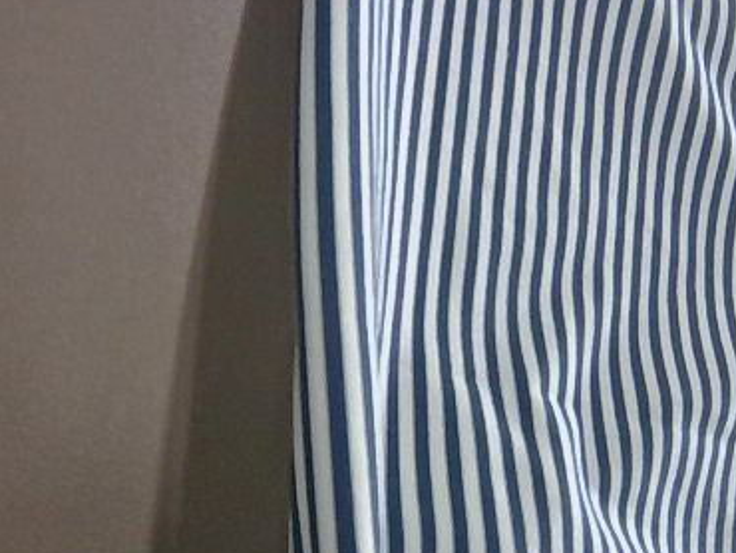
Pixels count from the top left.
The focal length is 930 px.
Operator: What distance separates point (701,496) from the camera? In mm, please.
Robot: The depth is 226 millimeters.
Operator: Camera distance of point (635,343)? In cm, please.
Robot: Around 22.5 centimeters.
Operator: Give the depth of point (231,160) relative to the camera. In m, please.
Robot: Maybe 0.177 meters.
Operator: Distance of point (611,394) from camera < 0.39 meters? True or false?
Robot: True.
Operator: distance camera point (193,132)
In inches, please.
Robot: The camera is 6.8 inches from point (193,132).
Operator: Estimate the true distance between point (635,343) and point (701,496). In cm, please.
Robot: The distance is about 4.0 centimeters.
